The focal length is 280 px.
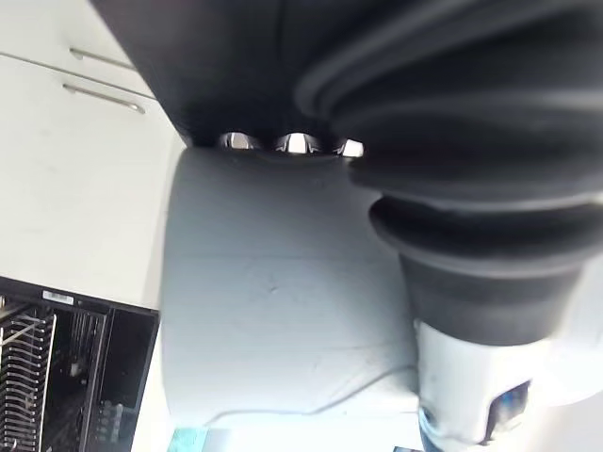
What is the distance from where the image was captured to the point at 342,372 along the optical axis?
0.07m

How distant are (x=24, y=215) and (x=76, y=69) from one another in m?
0.28

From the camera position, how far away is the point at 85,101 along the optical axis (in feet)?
1.63

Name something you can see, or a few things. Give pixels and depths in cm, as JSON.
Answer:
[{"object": "cup", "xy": [273, 301], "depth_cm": 7.3}]

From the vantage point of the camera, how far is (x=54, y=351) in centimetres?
59.5

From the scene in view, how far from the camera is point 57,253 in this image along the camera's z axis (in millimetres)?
546

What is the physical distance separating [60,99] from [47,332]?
0.46 metres

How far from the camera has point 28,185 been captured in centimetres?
51.8

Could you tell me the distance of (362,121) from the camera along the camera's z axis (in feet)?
0.18

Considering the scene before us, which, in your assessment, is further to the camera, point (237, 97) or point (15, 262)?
point (15, 262)

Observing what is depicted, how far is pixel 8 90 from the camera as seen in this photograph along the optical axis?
48.2 centimetres

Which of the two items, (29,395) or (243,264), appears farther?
(29,395)

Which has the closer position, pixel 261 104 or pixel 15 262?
pixel 261 104

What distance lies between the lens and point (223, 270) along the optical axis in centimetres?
7.4

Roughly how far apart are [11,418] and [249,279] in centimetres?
93.2

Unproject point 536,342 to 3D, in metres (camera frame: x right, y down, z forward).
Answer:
(0.049, 0.023, 0.061)

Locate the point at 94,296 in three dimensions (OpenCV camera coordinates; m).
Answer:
(-0.428, 0.122, 0.568)

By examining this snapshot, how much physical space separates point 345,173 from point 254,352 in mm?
54
